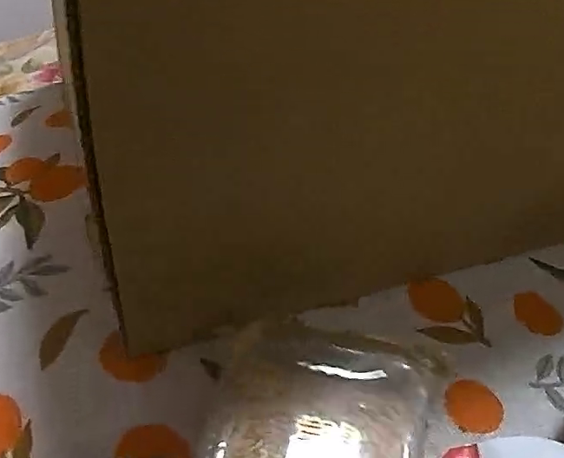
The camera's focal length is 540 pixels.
Query: Which of the surface at (178, 254) and the surface at (28, 174) is at the front, depth-wise?
Result: the surface at (178, 254)
Query: From where this photo was taken, how far away is the surface at (418, 40)?
Result: 11.1 cm
Query: Please report how much more distance separates the camera from the surface at (473, 399) than from the surface at (223, 422).
Result: 2.9 cm
Query: Please tell me the depth of the surface at (556, 74) as seen from the camera.
Result: 13.5 cm
Query: Q: distance between the surface at (178, 254) and the surface at (418, 40)?
Result: 7.5 cm
Query: Depth to the surface at (309, 222), please.
Result: 13.9 cm
